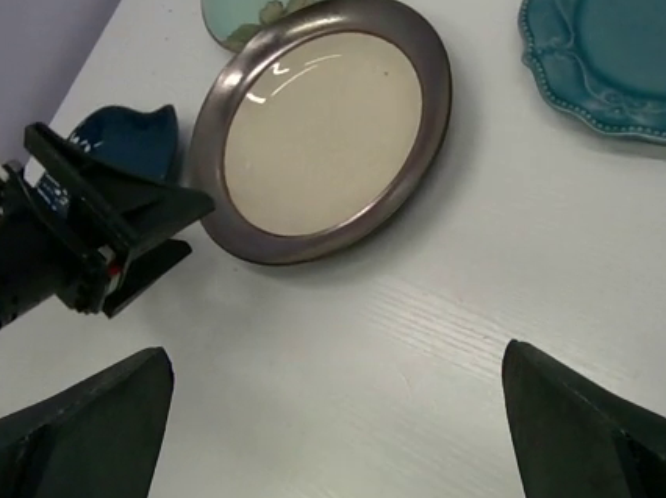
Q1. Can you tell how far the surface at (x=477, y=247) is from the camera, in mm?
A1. 391 millimeters

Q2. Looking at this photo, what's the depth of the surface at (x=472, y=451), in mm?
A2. 345 millimeters

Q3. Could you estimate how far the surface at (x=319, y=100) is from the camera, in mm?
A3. 505 millimeters

